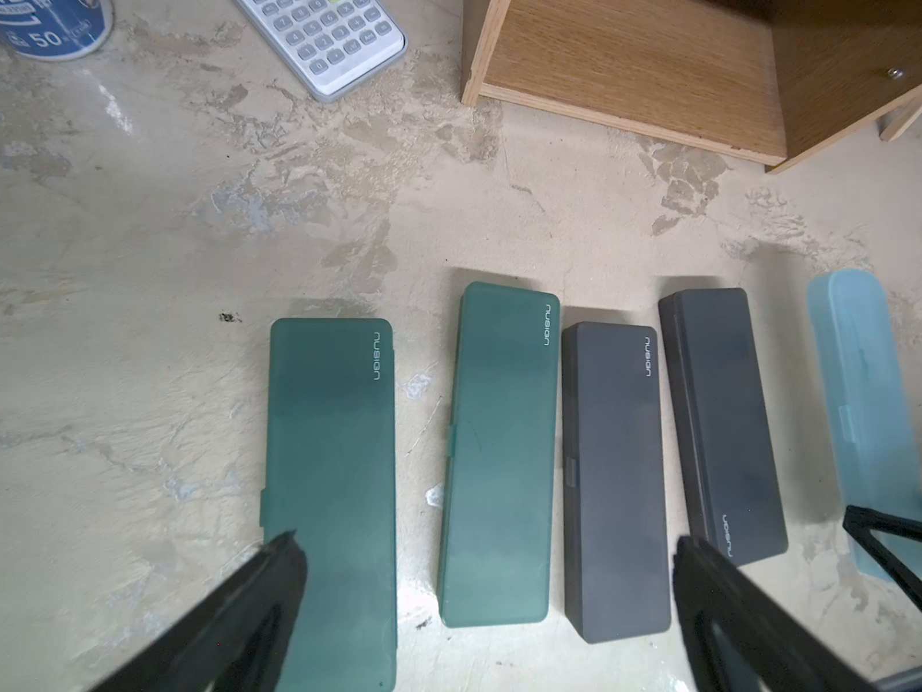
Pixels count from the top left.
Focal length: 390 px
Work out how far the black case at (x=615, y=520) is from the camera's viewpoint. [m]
Looks like 0.258m.
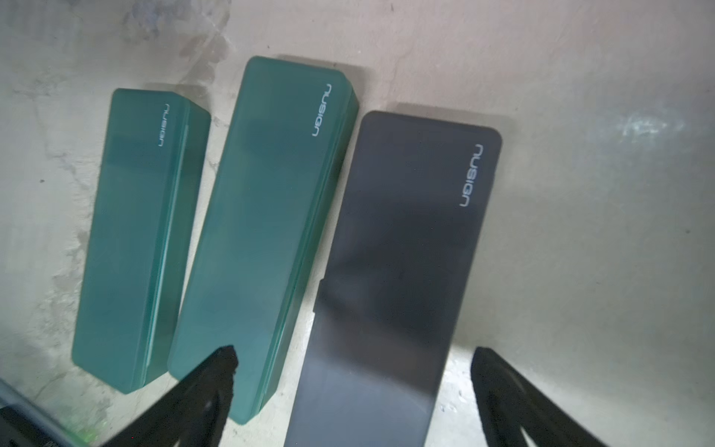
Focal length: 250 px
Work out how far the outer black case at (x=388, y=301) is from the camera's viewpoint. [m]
Looks like 0.127m.
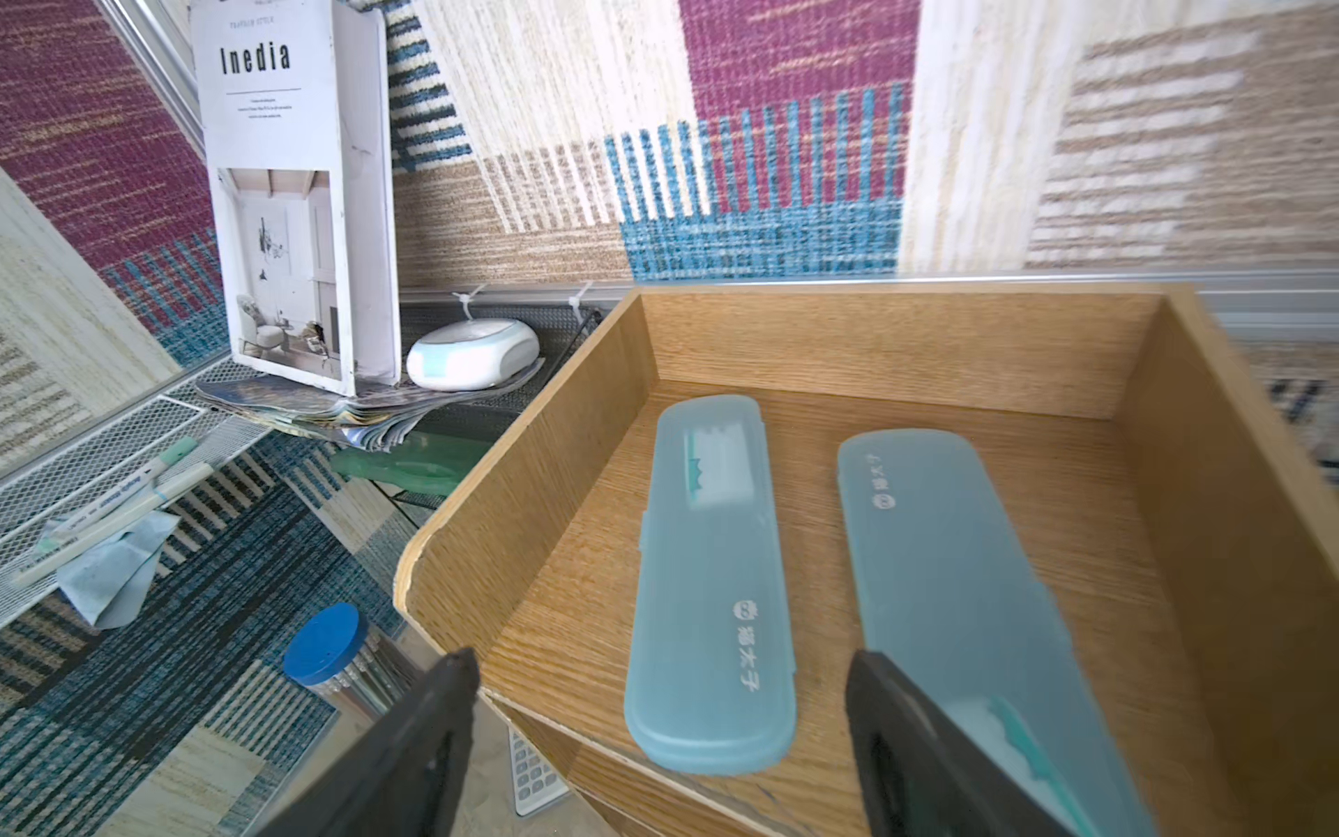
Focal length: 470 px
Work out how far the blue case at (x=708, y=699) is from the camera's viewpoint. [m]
Looks like 0.198m.
